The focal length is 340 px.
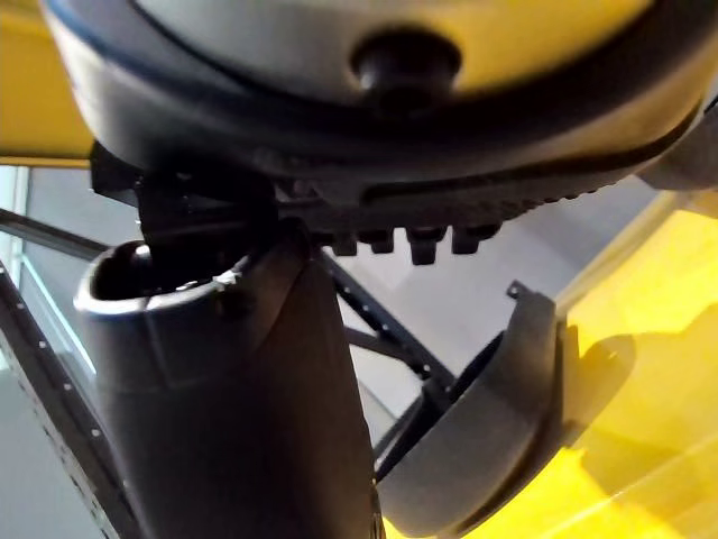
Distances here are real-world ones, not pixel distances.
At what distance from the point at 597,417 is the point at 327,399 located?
124 millimetres

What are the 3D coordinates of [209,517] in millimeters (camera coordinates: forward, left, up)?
(62, 29, -44)

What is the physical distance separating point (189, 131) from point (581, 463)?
0.169 m

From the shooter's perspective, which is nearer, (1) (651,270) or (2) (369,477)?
(2) (369,477)

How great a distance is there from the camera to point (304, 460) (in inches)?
2.59

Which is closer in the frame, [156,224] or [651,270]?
[156,224]

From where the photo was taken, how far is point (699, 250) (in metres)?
0.140

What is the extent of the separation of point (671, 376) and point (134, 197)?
175 mm

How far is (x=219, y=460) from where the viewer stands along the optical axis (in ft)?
0.198

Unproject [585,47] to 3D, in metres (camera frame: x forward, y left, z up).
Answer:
(0.043, -0.028, 0.029)

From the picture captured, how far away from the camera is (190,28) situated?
46 millimetres

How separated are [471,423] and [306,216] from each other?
8.9 centimetres

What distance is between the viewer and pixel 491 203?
7.0cm

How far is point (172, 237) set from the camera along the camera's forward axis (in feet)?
0.222

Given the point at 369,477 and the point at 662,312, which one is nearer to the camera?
the point at 369,477

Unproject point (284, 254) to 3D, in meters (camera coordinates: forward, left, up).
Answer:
(0.065, 0.016, 0.004)

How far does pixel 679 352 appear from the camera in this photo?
0.122m

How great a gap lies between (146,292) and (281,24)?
5.6 centimetres

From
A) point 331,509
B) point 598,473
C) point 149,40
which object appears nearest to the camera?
point 149,40

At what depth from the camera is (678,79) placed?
0.047 m

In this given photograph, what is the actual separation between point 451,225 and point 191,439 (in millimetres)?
70

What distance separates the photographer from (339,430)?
74 millimetres

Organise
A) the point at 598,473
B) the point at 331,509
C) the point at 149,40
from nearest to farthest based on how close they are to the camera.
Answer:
the point at 149,40
the point at 331,509
the point at 598,473
